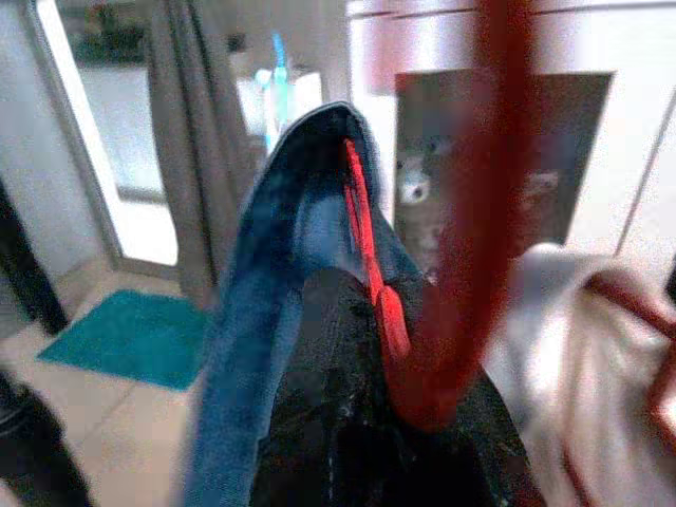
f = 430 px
**Question:** Does the point at x=249, y=225 lie beyond 8 centimetres of the camera? Write 1 for yes and 0 for no.
**Answer:** 1

**Question:** What's the distance from my viewpoint to the point at x=217, y=202 (cm)?
**Answer:** Around 97.3 centimetres.

**Question:** Need the closer of the point at x=327, y=121 and the point at x=429, y=48 to the camera.
**Answer:** The point at x=327, y=121 is closer.

**Question:** camera to the point at x=444, y=372 distance pls
I need it in cm.
**Answer:** I'd estimate 6.3 centimetres.

**Question:** Which one is more distant from the lens: the point at x=202, y=57 or the point at x=493, y=191?
**Answer:** The point at x=202, y=57 is farther.

